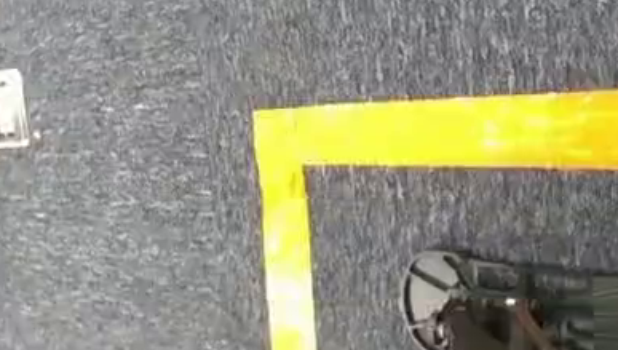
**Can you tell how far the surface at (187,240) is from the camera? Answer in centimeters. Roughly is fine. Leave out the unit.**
76

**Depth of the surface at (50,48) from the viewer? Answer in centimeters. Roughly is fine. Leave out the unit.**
83

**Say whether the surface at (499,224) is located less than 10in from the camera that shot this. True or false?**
False

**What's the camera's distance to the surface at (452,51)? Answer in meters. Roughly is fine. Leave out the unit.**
0.57

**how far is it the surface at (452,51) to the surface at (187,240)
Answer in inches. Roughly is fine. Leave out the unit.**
14

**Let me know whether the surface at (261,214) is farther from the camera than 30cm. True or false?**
True

